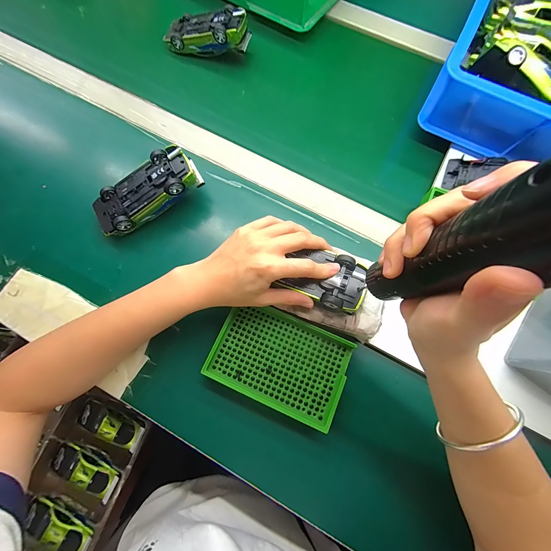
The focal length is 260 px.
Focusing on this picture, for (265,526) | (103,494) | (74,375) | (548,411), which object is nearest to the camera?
(74,375)

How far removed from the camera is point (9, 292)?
29.7 centimetres

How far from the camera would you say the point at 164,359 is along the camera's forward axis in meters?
0.283

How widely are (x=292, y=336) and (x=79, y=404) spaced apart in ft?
1.455

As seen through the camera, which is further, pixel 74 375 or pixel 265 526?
pixel 265 526

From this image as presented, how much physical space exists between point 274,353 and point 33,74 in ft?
1.723

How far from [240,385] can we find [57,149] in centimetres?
39.5

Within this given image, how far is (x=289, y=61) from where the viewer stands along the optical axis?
445 millimetres

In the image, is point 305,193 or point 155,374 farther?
point 305,193

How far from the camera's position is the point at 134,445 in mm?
437

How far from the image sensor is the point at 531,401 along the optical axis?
10.59 inches

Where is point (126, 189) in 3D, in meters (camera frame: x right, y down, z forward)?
(-0.172, -0.099, 0.297)

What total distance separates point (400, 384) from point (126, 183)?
1.248ft

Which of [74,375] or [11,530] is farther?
[74,375]

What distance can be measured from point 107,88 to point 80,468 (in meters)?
0.605

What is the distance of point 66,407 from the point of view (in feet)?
1.483

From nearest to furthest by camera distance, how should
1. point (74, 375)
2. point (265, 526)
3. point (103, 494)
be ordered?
1. point (74, 375)
2. point (265, 526)
3. point (103, 494)

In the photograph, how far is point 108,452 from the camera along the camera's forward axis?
17.11 inches

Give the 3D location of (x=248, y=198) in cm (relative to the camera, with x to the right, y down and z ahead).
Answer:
(-3.6, -10.3, 34.3)

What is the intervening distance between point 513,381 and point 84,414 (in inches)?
25.07

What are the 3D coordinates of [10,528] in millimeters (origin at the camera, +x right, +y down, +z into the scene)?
(-183, 175, 178)

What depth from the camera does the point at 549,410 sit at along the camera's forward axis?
266 mm

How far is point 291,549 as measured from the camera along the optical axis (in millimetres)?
292
